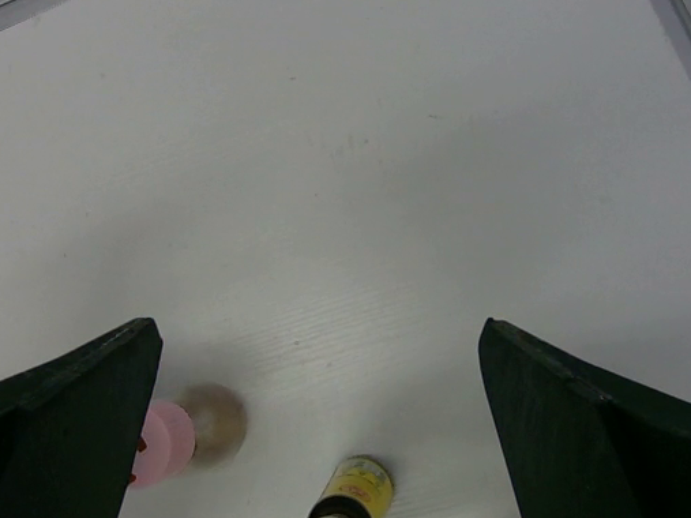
(1) please estimate depth for the pink-capped bottle located at (x=177, y=434)
Solution: 310 mm
(2) The spot at (x=395, y=341) is further than the spot at (x=515, y=485) by how much?
Solution: 272 mm
(3) Roughly how far is the pink-capped bottle located at (x=177, y=434) from the spot at (x=442, y=416) in the actual scene?
Solution: 181 mm
(4) Given 200 mm, is the spot at (x=590, y=42) nearer the camera than that? (Y/N)
Solution: N
(5) checking depth order, the spot at (x=415, y=107) or the spot at (x=47, y=510) nearer the camera?
Solution: the spot at (x=47, y=510)
(6) distance camera the spot at (x=442, y=416)
Solution: 382 mm
